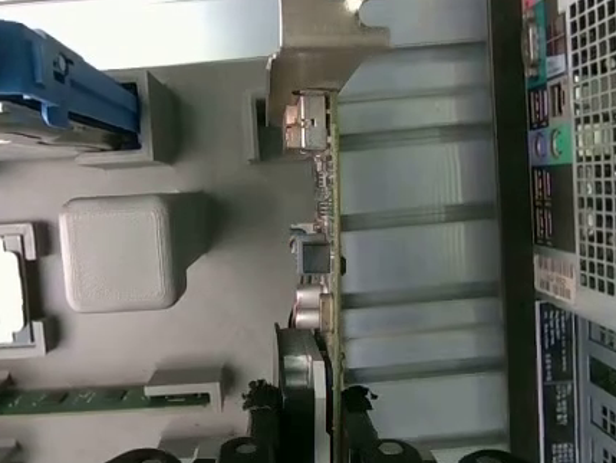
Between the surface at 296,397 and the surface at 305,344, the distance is 1.6 centimeters.
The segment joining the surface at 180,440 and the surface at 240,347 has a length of 5.6 centimeters.
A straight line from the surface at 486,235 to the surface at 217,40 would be 16.3 centimeters long.
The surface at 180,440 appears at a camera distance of 28.1 centimeters.
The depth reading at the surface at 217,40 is 27.4 centimeters.
